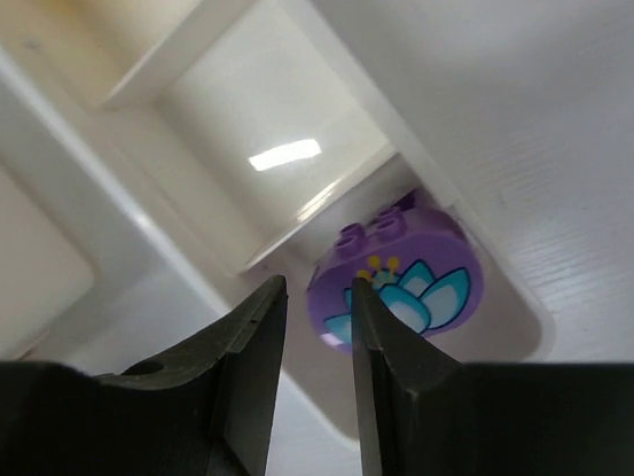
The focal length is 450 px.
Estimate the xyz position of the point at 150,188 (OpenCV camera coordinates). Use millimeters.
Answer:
(-65, -19, 177)

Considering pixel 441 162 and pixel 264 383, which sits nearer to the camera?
pixel 264 383

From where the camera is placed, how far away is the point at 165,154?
19.9 centimetres

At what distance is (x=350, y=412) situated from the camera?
193 millimetres

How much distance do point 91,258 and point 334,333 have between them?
16.0 centimetres

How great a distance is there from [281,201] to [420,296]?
92 millimetres

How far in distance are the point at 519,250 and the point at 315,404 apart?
0.378 feet

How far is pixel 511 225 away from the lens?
0.665 ft

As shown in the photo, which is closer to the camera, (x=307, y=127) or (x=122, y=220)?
(x=307, y=127)

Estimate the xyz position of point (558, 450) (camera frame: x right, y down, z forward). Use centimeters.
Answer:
(1.6, 1.4, 3.0)

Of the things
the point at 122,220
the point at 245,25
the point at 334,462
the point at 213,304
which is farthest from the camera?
the point at 334,462

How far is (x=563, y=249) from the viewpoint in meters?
0.202

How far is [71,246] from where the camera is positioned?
248 mm

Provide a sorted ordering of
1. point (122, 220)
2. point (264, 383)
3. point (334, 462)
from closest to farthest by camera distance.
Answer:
point (264, 383), point (122, 220), point (334, 462)

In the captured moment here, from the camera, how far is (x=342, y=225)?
217 mm

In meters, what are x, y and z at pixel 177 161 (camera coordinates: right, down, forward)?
(-0.063, -0.035, 0.204)

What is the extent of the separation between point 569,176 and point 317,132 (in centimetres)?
11.3

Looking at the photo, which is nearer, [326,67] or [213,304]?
[213,304]

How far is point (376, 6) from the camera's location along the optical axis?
185mm

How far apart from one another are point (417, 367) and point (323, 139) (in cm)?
14.6

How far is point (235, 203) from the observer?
0.726 ft

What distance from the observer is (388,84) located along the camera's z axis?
0.193 meters

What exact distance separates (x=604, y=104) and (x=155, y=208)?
0.611ft
